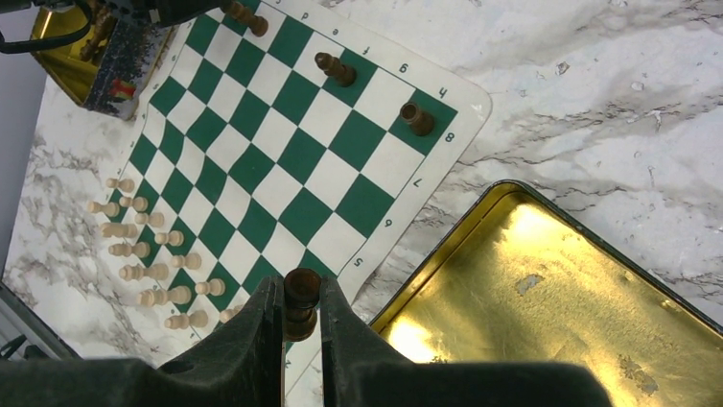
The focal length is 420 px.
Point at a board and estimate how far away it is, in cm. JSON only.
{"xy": [281, 163], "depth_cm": 36.3}
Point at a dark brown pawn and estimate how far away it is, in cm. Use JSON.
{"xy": [340, 71], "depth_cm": 31.6}
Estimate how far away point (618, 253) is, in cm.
19.6
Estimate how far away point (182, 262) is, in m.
0.397
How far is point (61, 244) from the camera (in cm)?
55.2
